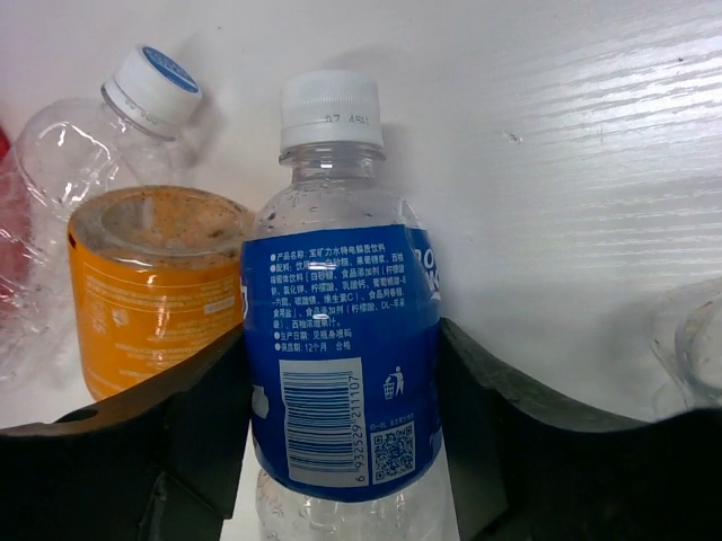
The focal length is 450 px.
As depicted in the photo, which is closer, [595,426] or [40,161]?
[595,426]

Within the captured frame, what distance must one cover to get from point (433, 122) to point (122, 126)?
0.412ft

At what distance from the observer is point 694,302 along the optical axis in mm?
125

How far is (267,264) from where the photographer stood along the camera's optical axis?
0.369 ft

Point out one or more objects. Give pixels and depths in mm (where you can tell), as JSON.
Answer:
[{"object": "orange bottle", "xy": [152, 282], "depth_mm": 134}, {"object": "blue-label clear bottle", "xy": [339, 338]}]

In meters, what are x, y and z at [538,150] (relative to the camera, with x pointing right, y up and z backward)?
(0.055, 0.039, -0.140)

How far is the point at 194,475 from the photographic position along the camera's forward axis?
7.5cm

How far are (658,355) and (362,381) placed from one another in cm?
9.0

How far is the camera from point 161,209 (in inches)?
6.12

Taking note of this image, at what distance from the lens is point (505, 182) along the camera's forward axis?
14.5 cm

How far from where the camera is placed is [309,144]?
0.397ft

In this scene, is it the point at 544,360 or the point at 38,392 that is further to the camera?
the point at 38,392

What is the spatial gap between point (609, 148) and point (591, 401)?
7.8 cm

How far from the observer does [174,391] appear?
8.7cm

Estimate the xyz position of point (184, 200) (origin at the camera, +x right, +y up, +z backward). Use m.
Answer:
(-0.066, 0.027, -0.165)

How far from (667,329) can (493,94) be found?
0.09 metres

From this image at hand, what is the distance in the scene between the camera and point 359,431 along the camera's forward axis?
0.357ft
